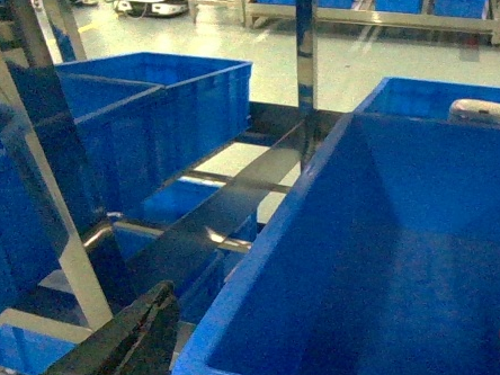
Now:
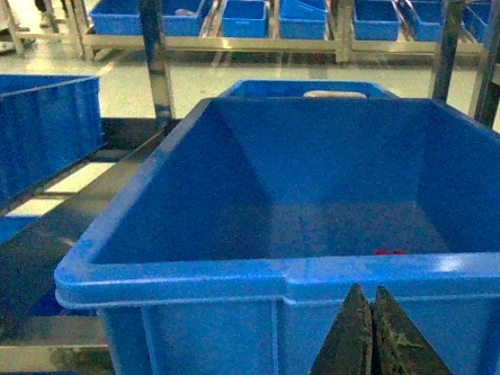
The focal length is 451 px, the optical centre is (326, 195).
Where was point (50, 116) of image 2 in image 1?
[205, 103]
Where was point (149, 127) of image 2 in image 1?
[291, 115]
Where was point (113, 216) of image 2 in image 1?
[237, 292]
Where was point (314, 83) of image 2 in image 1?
[465, 88]
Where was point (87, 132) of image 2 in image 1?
[235, 116]
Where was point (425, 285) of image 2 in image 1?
out of view
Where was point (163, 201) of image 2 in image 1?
[290, 253]
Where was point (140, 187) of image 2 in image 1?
[268, 248]
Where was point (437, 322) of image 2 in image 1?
out of view
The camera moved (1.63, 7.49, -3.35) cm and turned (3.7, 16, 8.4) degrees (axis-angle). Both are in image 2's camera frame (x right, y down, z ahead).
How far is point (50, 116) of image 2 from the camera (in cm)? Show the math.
Match in image 1: (205, 103)
Lens distortion: small
With the camera's turn undone = (205, 103) rotated by (-3.7, -16, -8.4) degrees = (45, 154)
Parallax in y = 154 - 116 = 38 px
Pixels from centre = 154 - 195 = -41 px
Depth = (focal length * move down - pixels from centre * move ahead) / parallax = (451 * 7.49 - (-41) * (-3.35)) / 38 = (3377.99 - 137.35) / 38 = 3240.64 / 38 = 85.3 cm
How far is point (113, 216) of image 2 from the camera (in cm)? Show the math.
Match in image 1: (237, 292)
Lens distortion: small
With the camera's turn undone = (237, 292) rotated by (-3.7, -16, -8.4) degrees = (112, 358)
Parallax in y = 358 - 216 = 142 px
Pixels from centre = 358 - 195 = 163 px
Depth = (focal length * move down - pixels from centre * move ahead) / parallax = (451 * 7.49 - 163 * (-3.35)) / 142 = (3377.99 - (-546.05)) / 142 = 3924.04 / 142 = 27.6 cm
